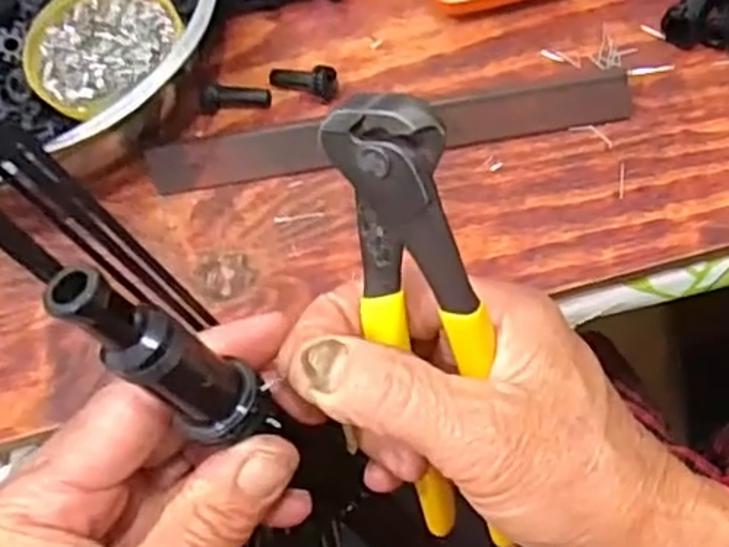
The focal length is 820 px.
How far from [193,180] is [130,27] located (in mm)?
97

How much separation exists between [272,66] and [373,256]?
0.300 meters

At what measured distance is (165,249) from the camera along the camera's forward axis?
1.556 feet

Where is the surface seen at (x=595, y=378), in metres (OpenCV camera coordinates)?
(0.068, 0.031, 0.232)

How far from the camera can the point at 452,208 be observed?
1.453 ft

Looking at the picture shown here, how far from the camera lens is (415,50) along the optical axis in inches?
19.52

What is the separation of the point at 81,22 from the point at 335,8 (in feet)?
0.471

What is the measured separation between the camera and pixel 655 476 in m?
0.224

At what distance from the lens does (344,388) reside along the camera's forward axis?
232mm

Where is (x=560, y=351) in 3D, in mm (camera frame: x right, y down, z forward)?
(58, 23, 234)

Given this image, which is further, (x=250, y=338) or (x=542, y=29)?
(x=542, y=29)

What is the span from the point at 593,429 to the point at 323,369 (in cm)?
7.7

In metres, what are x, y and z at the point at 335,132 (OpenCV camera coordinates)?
(-0.006, -0.035, 0.209)

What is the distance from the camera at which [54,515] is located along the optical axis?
0.759 feet

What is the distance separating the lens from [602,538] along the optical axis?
0.721ft

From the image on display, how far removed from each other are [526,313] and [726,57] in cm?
29.1

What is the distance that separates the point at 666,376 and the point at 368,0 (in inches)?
29.11

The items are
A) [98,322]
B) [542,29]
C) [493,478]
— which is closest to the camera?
[98,322]

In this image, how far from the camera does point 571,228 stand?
425mm

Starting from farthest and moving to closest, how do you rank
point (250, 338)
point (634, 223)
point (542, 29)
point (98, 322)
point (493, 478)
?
point (542, 29), point (634, 223), point (250, 338), point (493, 478), point (98, 322)

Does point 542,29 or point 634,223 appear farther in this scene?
point 542,29

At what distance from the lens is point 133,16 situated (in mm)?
503
